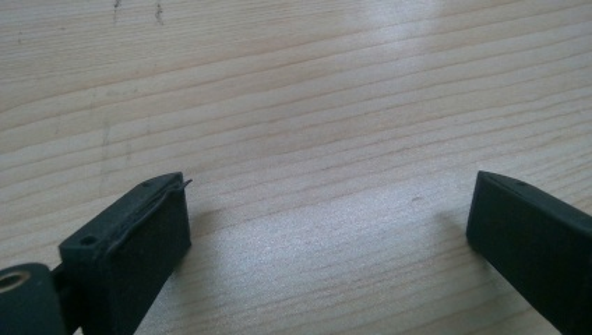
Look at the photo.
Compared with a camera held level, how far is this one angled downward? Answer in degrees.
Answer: 64 deg
